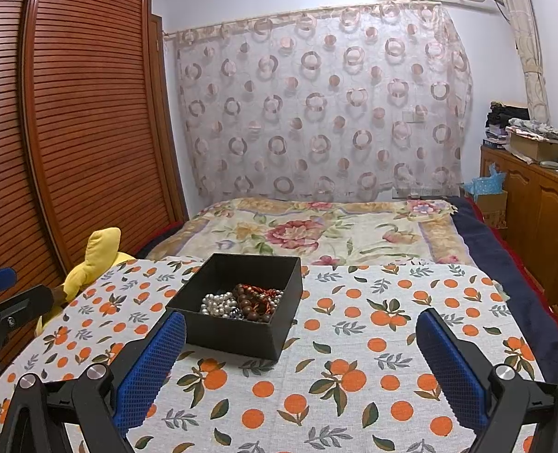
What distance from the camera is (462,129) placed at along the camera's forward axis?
172.1cm

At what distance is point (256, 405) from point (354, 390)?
9.4 cm

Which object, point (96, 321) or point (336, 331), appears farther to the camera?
point (96, 321)

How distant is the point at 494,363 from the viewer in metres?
0.206

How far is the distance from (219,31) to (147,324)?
2295 millimetres

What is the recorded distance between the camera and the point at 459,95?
1.630m

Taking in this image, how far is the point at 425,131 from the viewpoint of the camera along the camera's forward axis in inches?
71.54

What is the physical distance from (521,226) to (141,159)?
2.125 metres

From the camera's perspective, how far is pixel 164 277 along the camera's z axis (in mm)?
465

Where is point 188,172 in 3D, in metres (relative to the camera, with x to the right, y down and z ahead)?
(-0.794, -0.473, 2.373)

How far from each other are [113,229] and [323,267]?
574 millimetres

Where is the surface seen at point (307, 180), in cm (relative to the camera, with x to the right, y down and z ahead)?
(21.8, -36.1, 220.7)

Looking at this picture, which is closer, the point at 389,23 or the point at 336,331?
the point at 336,331

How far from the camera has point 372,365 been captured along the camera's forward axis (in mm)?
251

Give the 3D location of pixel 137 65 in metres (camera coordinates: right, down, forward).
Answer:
(-0.692, -0.767, 1.080)

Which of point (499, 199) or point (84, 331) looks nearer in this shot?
point (84, 331)

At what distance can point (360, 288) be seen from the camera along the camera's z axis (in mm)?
375

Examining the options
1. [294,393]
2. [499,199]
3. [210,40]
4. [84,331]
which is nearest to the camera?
[294,393]

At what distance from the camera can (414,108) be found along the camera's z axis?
178.2cm

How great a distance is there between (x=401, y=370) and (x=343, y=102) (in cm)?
201.2

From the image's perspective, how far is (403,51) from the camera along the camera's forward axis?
163.6 centimetres

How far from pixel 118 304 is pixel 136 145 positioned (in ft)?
3.260

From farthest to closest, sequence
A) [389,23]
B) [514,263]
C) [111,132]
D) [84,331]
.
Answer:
[389,23] → [111,132] → [514,263] → [84,331]
